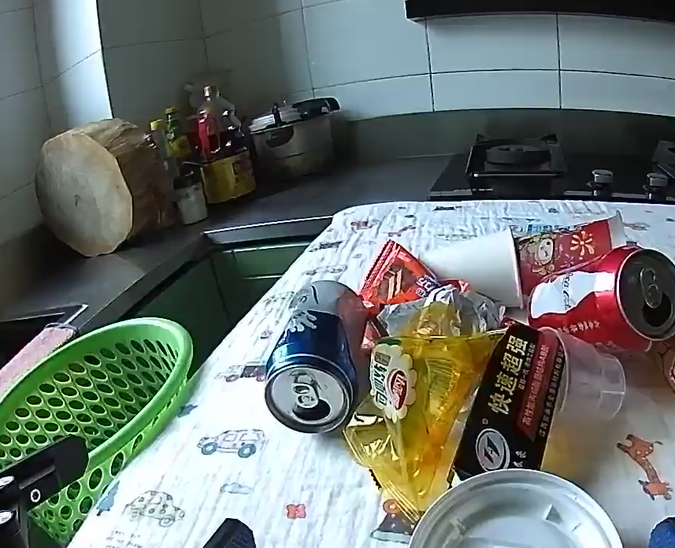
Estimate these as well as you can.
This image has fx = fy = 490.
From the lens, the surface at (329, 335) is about 31 centimetres away.
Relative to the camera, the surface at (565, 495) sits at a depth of 18 centimetres.
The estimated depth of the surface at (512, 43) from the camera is 108 centimetres.
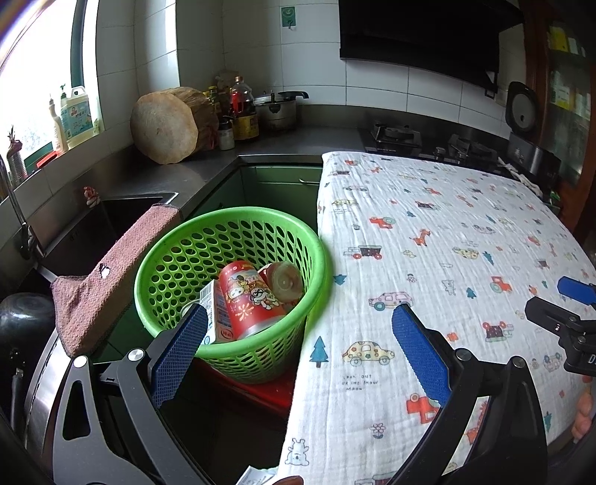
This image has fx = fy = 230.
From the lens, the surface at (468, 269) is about 27 centimetres away.
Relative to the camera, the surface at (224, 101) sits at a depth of 82 centimetres.
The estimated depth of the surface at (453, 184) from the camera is 50 centimetres.
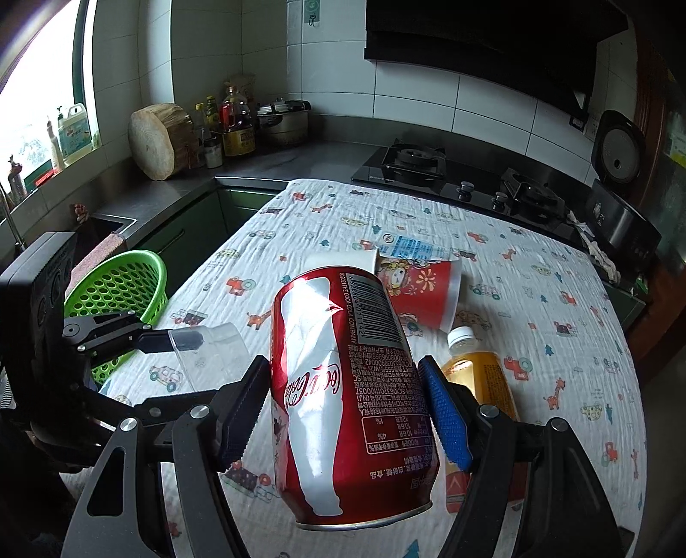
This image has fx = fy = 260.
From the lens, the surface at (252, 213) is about 78 centimetres away.
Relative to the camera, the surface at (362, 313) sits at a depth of 10 centimetres.
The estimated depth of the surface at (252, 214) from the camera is 78 centimetres.
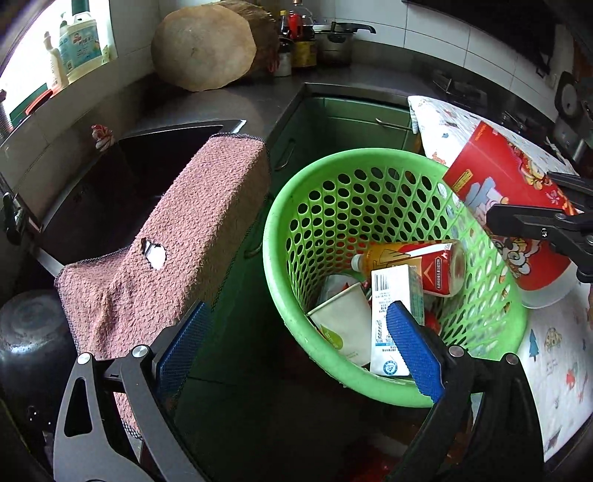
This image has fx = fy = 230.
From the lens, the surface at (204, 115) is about 41 centimetres away.
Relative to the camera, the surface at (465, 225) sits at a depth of 24 centimetres.
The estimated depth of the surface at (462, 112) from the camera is 43 centimetres.
